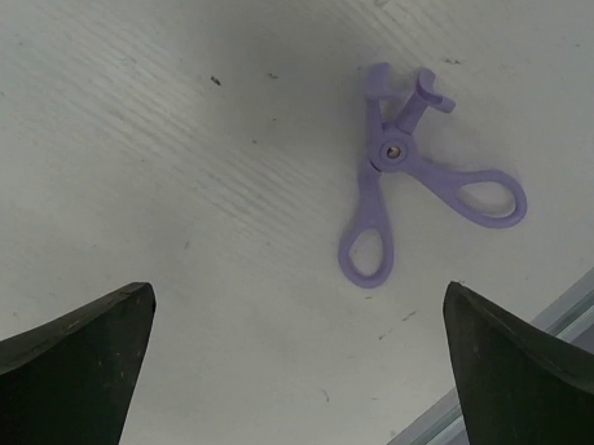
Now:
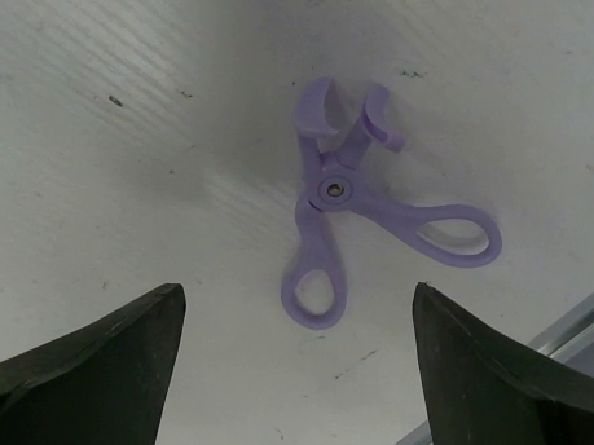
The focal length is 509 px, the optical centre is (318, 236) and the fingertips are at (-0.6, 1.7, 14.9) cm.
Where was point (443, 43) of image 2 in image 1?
[478, 37]
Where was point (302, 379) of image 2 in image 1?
[349, 340]
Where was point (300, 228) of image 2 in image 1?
[360, 188]
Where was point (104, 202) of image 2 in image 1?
[194, 168]
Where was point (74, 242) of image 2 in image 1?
[164, 205]
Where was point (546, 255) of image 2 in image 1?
[564, 220]
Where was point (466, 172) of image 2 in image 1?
[497, 143]
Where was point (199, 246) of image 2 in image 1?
[270, 210]
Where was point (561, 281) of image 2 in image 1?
[576, 245]
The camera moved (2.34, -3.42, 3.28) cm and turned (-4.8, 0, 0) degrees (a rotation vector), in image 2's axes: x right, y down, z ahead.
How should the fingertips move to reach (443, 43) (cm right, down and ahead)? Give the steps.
In image 1: (478, 37)
Lens distortion: small
With the camera's turn undone = (478, 37) rotated by (4.8, 0, 0) degrees = (484, -14)
Shift in y = -14 - 43 = -57 px
Pixels from centre = -14 - 236 = -250 px
Depth = (focal length * move down - pixels from centre * move ahead) / shift = (509 * (-3.42) - (-250) * 3.28) / (-57) = (-1740.78 - (-820)) / (-57) = -920.78 / (-57) = 16.2 cm
Right of the camera = (x - centre x) * depth / focal length = (443 - 318) * 16.2 / 509 = 4.0 cm
Down from the camera = (y - centre y) * depth / focal length = (43 - 236) * 16.2 / 509 = -6.1 cm
From the fingertips = (right, down, depth) - fingertips = (4.0, -6.1, 16.2) - (-0.6, 1.7, 14.9) = (4.6, -7.8, 1.3) cm
Between the fingers? no
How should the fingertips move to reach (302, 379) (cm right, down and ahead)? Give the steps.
In image 1: (349, 340)
Lens distortion: small
With the camera's turn undone = (349, 340) rotated by (4.8, 0, 0) degrees = (349, 296)
Shift in y = 296 - 379 = -83 px
Pixels from centre = 296 - 236 = 60 px
Depth = (focal length * move down - pixels from centre * move ahead) / shift = (509 * (-3.42) - 60 * 3.28) / (-83) = (-1740.78 - 196.8) / (-83) = -1937.58 / (-83) = 23.3 cm
Right of the camera = (x - centre x) * depth / focal length = (302 - 318) * 23.3 / 509 = -0.7 cm
Down from the camera = (y - centre y) * depth / focal length = (379 - 236) * 23.3 / 509 = 6.5 cm
From the fingertips = (right, down, depth) - fingertips = (-0.7, 6.5, 23.3) - (-0.6, 1.7, 14.9) = (-0.1, 4.8, 8.4) cm
Between the fingers? no
